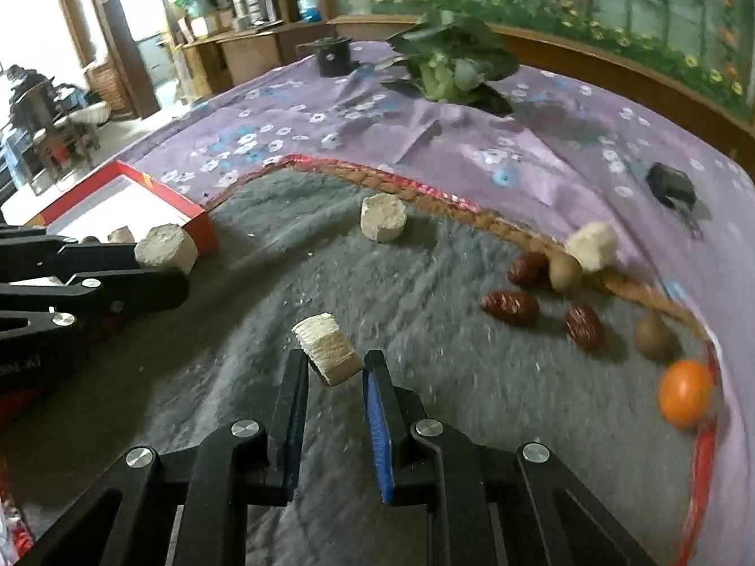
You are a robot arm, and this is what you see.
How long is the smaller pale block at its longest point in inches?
Roughly 1.0 inches.
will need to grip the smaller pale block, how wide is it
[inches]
Roughly 0.6 inches.
